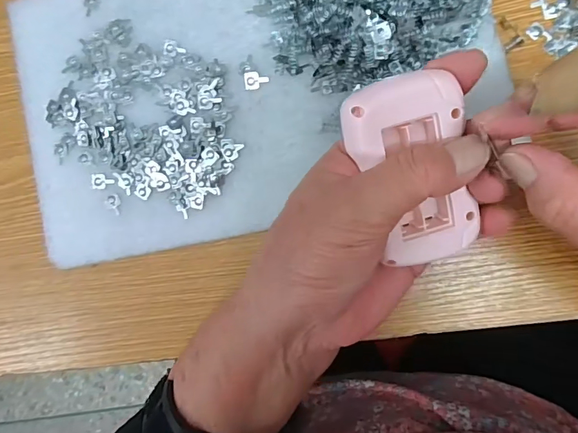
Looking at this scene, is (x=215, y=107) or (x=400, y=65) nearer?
(x=400, y=65)

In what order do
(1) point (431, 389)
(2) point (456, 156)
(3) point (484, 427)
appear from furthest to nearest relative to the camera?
(1) point (431, 389)
(3) point (484, 427)
(2) point (456, 156)

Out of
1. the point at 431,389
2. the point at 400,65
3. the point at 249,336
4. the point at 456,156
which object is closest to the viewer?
the point at 456,156

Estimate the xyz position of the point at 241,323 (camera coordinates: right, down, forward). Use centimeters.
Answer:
(-2.2, 5.0, 20.0)

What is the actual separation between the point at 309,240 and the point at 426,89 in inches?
3.13

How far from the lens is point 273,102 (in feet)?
0.877

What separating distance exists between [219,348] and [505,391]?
27.2 cm

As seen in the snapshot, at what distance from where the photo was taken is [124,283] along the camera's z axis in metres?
0.292

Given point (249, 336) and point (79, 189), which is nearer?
point (249, 336)

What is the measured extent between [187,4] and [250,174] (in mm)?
117

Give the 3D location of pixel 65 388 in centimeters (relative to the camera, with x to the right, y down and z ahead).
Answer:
(-62.5, 48.3, 120.6)

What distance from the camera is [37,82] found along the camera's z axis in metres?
0.292

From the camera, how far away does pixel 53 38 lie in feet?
0.955

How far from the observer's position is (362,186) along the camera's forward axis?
17.1 centimetres

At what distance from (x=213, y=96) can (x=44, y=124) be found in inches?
4.65

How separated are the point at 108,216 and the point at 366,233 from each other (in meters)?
0.186

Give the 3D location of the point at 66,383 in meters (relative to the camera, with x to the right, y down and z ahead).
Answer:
(-0.621, 0.466, 1.204)

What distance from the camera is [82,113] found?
0.285 m

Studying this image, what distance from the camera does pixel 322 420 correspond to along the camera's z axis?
1.099ft

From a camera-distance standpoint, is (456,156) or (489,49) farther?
(489,49)

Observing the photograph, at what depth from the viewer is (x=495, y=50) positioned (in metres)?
0.248

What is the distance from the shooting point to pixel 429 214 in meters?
0.210

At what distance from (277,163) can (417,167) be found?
118 millimetres
